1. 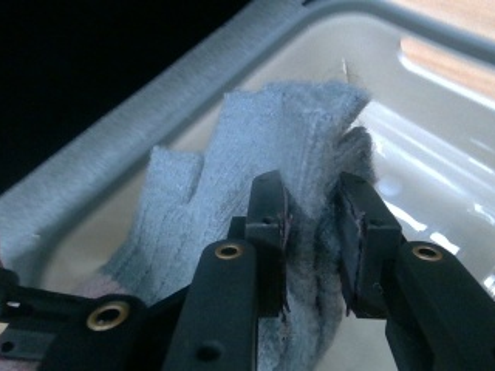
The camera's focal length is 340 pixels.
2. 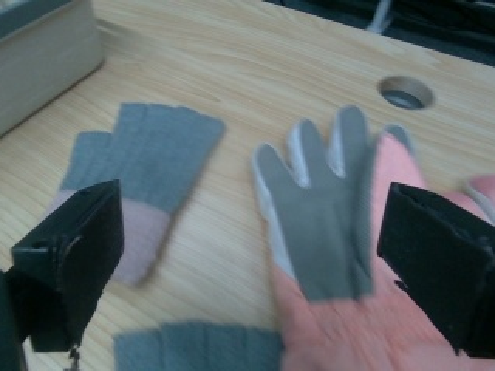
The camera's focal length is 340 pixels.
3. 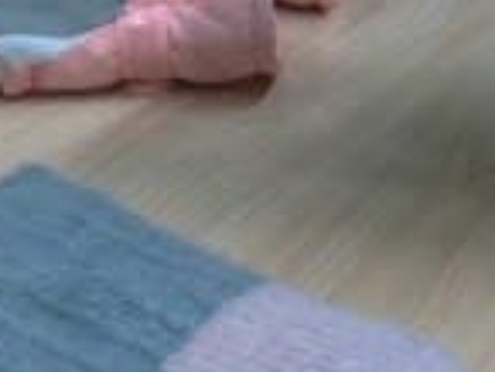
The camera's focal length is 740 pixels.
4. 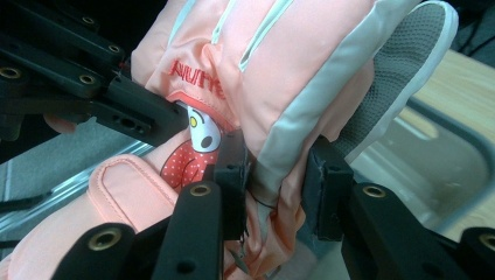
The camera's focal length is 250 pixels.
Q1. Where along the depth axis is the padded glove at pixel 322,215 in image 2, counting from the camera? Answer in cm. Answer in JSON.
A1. {"estimate_cm": 19.9}

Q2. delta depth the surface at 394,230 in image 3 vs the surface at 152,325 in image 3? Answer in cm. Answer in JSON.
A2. {"estimate_cm": 6.2}

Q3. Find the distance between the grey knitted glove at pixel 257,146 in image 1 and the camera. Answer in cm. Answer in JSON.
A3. {"estimate_cm": 13.6}

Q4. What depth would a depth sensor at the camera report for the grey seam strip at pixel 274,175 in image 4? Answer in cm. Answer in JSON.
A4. {"estimate_cm": 9.1}

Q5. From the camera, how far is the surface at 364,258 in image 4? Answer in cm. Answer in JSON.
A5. {"estimate_cm": 6.5}

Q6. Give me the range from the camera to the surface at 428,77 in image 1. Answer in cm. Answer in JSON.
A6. {"estimate_cm": 19.5}

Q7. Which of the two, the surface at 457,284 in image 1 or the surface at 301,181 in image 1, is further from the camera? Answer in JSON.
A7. {"estimate": "surface at 301,181 in image 1"}

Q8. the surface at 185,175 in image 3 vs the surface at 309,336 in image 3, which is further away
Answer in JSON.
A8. {"estimate": "surface at 185,175 in image 3"}

